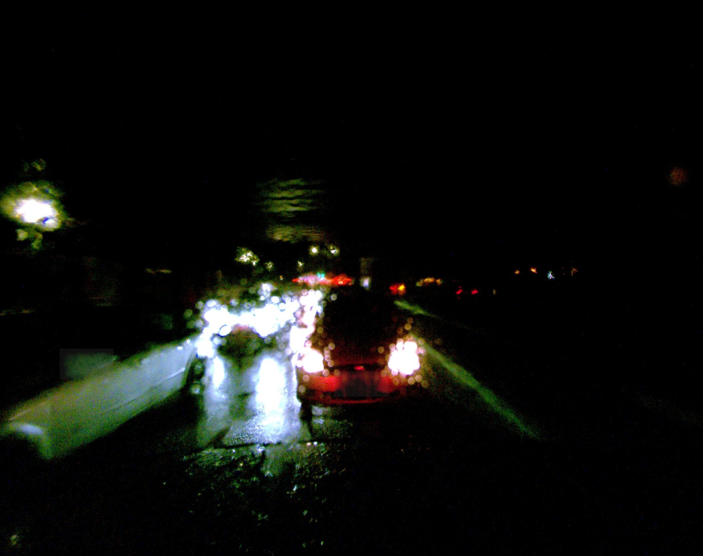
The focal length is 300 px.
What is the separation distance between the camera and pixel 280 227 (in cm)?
1701

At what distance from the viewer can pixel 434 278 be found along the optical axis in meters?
70.0

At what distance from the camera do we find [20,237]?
4.76 m

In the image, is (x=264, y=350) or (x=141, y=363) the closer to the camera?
(x=141, y=363)

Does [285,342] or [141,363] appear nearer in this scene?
[141,363]

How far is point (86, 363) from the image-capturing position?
257cm

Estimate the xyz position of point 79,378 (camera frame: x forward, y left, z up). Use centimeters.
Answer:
(248, 224, -83)

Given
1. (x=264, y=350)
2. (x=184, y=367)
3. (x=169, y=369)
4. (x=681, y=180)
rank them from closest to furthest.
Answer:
(x=681, y=180)
(x=169, y=369)
(x=184, y=367)
(x=264, y=350)

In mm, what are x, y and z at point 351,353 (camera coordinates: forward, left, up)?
(3750, -9, -969)

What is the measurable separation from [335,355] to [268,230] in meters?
15.5

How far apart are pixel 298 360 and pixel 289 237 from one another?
18123 millimetres

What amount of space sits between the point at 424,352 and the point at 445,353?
0.57m

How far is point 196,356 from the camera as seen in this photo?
4420mm

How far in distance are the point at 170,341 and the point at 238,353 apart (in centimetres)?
423

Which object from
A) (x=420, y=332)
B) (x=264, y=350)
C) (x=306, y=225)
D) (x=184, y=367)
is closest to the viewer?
(x=184, y=367)

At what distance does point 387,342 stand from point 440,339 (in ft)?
14.3

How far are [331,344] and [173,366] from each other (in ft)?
6.76

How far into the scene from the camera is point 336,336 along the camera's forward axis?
16.9 feet

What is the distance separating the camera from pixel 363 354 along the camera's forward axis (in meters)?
3.78

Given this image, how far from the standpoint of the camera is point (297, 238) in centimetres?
2100

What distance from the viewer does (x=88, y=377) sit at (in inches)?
99.2

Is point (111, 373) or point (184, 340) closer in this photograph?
point (111, 373)

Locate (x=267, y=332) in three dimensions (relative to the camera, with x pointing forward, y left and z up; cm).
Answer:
(846, 240, -156)
